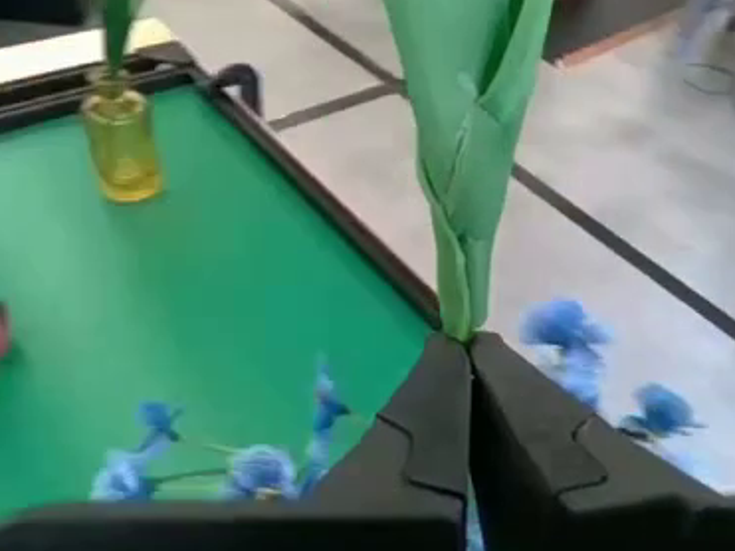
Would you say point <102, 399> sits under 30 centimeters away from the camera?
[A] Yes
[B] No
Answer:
B
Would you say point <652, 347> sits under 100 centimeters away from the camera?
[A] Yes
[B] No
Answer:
B
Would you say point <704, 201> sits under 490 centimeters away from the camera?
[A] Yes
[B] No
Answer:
A
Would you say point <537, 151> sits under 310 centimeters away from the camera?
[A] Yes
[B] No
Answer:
A
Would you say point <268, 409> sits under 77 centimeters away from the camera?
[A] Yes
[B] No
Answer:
A
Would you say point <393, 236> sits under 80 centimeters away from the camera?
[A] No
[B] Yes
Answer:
A
